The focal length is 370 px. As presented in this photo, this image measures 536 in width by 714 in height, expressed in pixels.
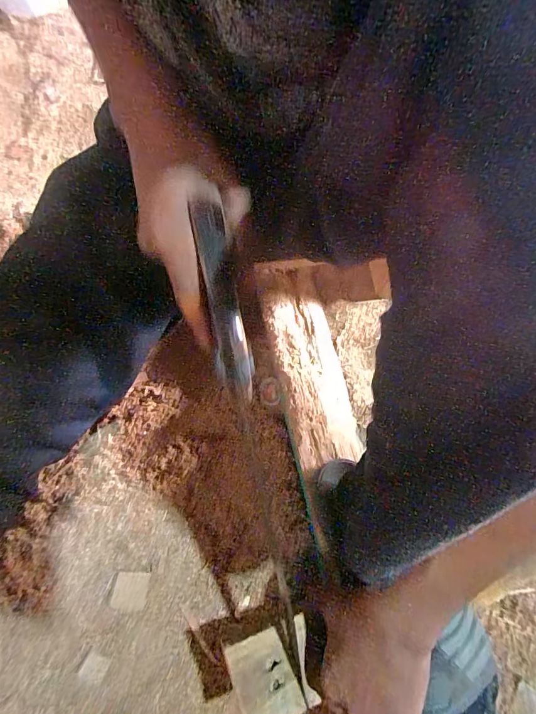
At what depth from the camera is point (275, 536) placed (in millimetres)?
449

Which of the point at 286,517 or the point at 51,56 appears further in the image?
the point at 51,56

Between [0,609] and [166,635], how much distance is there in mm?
197

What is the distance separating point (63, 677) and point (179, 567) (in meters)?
0.155

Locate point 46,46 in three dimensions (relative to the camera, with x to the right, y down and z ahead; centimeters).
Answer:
(-50.5, -70.7, 83.3)

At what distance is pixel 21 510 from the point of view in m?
0.462

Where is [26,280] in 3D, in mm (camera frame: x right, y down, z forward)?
(-238, -76, 362)

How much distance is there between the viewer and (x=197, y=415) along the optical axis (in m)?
0.522

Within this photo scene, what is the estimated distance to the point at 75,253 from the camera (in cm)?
38.8

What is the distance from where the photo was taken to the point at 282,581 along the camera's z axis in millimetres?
422

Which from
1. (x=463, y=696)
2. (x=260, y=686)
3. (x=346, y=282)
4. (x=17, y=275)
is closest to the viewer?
(x=463, y=696)

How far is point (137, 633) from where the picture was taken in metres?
0.423

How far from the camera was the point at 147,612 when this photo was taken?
0.430 metres

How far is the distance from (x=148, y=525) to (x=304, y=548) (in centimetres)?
20.0

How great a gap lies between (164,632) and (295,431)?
275mm

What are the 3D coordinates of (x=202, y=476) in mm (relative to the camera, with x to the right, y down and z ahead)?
(-89, 162, 496)

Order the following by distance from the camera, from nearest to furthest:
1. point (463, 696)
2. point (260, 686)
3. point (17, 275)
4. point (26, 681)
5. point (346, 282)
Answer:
point (463, 696) < point (260, 686) < point (17, 275) < point (26, 681) < point (346, 282)

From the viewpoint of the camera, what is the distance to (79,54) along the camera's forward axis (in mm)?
823

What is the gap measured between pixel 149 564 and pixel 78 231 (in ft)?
1.305

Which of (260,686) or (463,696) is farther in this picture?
(260,686)

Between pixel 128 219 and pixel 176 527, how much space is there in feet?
1.253

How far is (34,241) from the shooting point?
362mm

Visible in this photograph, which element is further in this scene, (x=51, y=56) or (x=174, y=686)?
(x=51, y=56)
